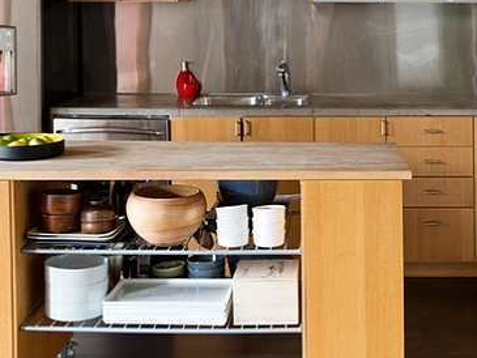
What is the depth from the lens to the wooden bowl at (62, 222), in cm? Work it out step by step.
Edges: (39, 224), (79, 223)
Physical size across the view ≈ 13.9 cm
Size in pixels = √((79 - 39)² + (224 - 223)²) = 40 px
Focal length ≈ 900 px
Depth = focal length · physical size / size in pixels = 900 · 13.9 / 40 = 312.8 cm
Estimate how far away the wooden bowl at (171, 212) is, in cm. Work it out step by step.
Edges: (125, 214), (206, 214)
Physical size across the view ≈ 27.0 cm
Size in pixels = 206 - 125 = 81 px
Depth = focal length · physical size / size in pixels = 900 · 27.0 / 81 = 300.0 cm
